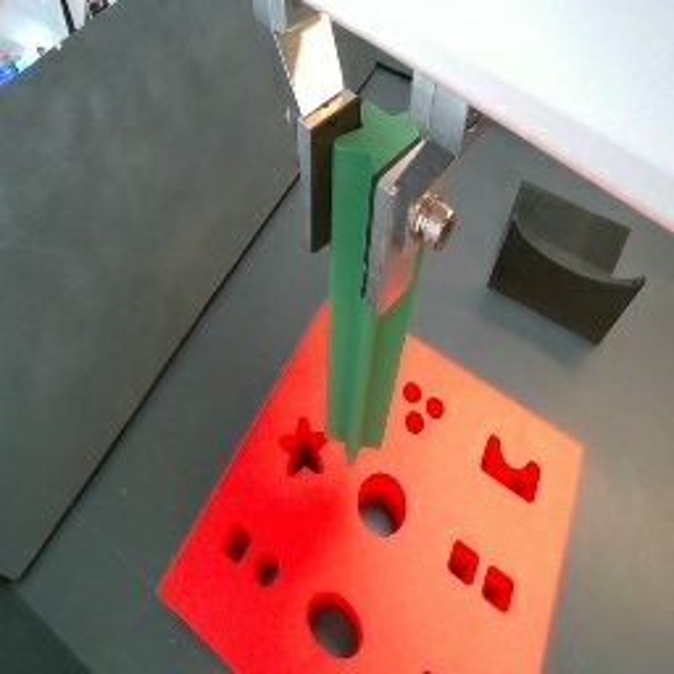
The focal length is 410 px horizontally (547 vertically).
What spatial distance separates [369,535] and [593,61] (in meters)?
0.268

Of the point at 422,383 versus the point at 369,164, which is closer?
the point at 369,164

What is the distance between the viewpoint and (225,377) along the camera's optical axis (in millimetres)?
404

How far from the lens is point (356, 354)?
0.190m

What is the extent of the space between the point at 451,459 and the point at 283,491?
0.130 meters

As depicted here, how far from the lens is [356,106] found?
140 mm

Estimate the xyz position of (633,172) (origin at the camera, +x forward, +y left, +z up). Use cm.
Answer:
(6.5, -4.8, 2.0)

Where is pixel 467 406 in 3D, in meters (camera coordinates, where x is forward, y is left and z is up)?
(0.337, -0.113, -0.041)

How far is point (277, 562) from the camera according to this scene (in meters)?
0.293

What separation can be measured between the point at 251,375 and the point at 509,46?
1.172 ft

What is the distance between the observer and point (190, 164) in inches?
16.40

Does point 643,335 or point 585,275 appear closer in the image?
point 585,275

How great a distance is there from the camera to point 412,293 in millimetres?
168

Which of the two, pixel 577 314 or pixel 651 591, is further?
pixel 577 314

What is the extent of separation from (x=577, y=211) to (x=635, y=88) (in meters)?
0.473

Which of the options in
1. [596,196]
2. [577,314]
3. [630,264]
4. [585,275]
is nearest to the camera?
[585,275]

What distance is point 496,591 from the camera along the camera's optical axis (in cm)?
29.6

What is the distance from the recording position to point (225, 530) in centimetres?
29.3

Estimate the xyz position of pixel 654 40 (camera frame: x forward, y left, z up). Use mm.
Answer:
(58, -46, 32)

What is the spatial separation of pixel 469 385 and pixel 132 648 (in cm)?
30.4

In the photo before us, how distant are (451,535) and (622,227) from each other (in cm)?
34.3

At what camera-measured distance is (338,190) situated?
144 millimetres

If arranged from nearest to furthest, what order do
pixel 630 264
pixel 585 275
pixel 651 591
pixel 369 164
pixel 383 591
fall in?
pixel 369 164, pixel 383 591, pixel 651 591, pixel 585 275, pixel 630 264
